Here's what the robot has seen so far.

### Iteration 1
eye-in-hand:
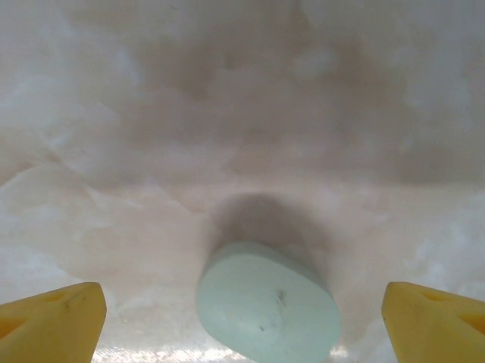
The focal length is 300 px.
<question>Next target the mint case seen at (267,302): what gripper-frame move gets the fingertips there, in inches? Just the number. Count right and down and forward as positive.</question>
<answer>[+0.3, +0.6, +0.5]</answer>

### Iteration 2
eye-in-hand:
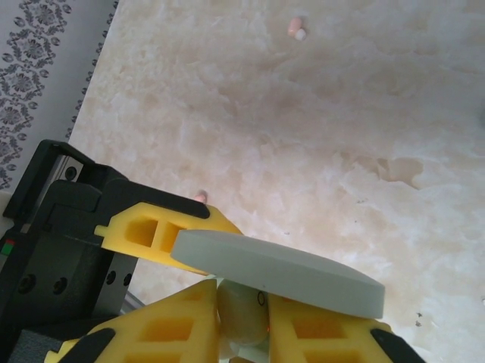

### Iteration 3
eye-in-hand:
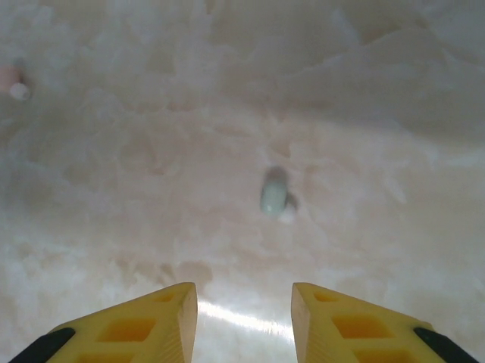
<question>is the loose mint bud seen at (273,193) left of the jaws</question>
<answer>no</answer>

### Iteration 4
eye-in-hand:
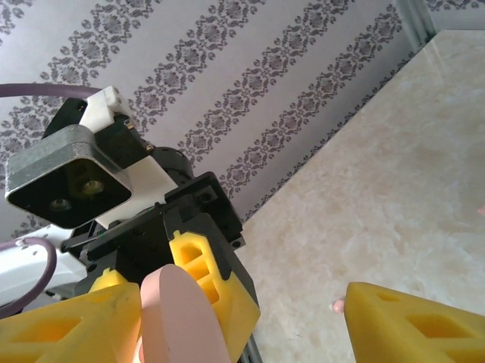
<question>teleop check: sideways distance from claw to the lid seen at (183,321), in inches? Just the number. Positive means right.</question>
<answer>-0.7</answer>
